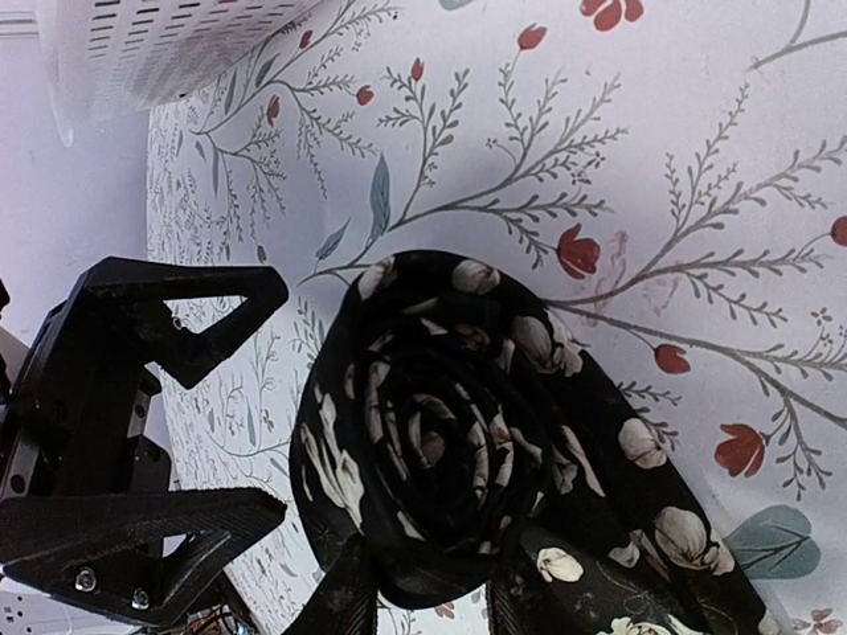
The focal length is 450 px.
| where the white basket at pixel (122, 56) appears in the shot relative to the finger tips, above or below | above |
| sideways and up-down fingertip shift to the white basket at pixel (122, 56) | left 12.2 centimeters and up 12.5 centimeters |
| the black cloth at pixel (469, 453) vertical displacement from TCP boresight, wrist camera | up 2.1 centimeters |
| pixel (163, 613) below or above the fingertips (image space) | below |
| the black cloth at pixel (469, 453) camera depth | 9.2 centimeters |
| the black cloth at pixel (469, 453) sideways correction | right 0.8 centimeters |
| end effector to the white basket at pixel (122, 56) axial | 10.1 centimeters |
